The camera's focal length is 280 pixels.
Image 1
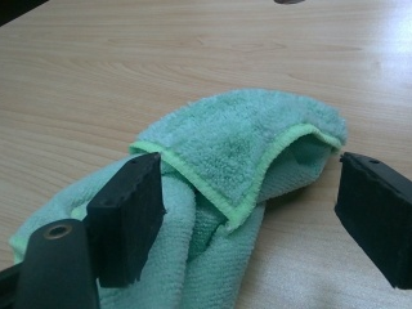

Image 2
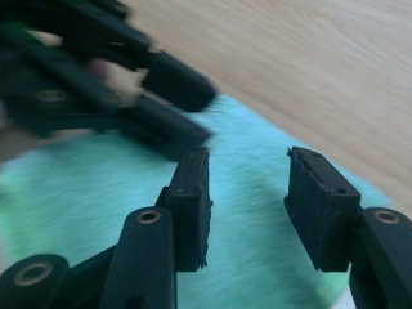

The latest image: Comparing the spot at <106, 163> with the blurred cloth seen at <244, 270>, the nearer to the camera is the blurred cloth seen at <244, 270>.
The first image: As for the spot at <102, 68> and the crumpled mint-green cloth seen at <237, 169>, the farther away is the spot at <102, 68>.
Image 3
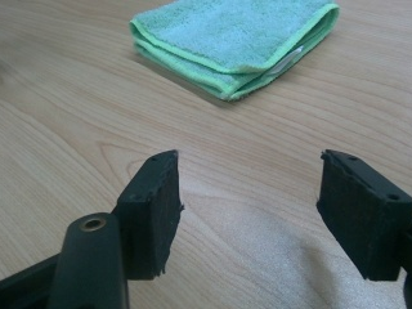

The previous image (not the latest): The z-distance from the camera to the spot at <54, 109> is four inches.
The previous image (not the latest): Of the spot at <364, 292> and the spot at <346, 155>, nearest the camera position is the spot at <364, 292>.
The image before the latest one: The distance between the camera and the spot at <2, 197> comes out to five inches.
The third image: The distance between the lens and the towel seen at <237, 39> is eight inches.
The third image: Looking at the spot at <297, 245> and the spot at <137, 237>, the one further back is the spot at <297, 245>.
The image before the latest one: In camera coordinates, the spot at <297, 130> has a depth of six inches.
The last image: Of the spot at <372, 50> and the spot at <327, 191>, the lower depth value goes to the spot at <327, 191>.
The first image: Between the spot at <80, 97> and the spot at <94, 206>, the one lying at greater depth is the spot at <80, 97>.
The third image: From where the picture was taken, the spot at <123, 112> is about eight inches away.
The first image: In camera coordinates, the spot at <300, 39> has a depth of eleven inches.
